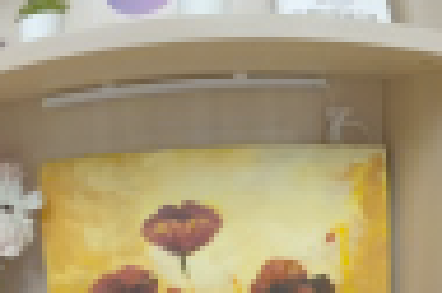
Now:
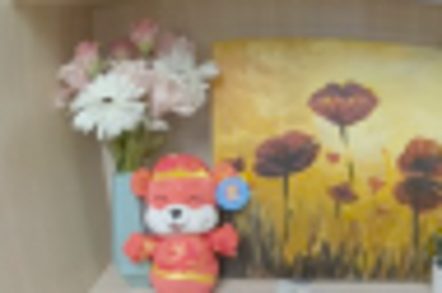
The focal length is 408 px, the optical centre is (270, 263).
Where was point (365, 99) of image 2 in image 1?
[206, 221]
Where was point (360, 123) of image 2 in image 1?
[203, 250]
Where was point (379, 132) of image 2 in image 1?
[225, 258]
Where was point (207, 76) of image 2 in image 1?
[30, 210]
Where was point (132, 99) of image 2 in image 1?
out of view
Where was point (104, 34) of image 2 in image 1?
out of view
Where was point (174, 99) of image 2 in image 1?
out of view
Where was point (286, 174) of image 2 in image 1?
out of view
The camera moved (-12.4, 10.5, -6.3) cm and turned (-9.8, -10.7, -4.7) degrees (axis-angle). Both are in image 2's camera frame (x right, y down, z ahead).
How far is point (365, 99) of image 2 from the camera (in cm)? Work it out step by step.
Match in image 1: (206, 221)
Lens distortion: too large to triangulate
Depth ≈ 59.4 cm
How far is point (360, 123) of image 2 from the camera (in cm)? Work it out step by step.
Match in image 1: (203, 250)
Lens distortion: too large to triangulate
Depth ≈ 60.6 cm
